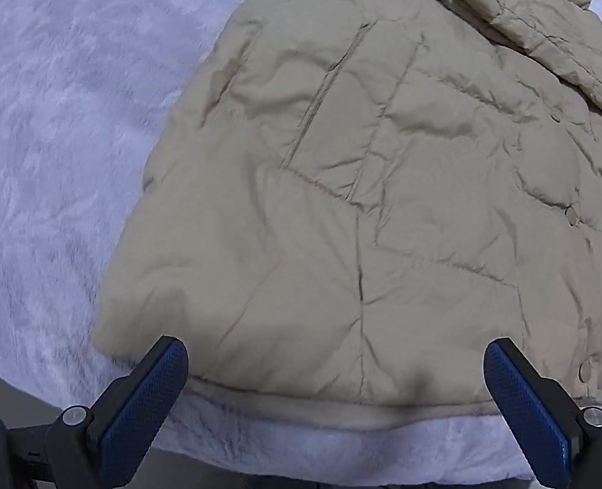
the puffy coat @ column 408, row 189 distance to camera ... 0.185 m
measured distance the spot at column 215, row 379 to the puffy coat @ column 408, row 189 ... 0.135 m
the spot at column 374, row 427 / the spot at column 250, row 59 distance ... 0.202 m
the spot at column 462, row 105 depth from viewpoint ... 0.207 m
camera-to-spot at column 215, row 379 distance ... 0.143 m
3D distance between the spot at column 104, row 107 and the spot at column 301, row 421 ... 0.199 m
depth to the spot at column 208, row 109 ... 0.166 m
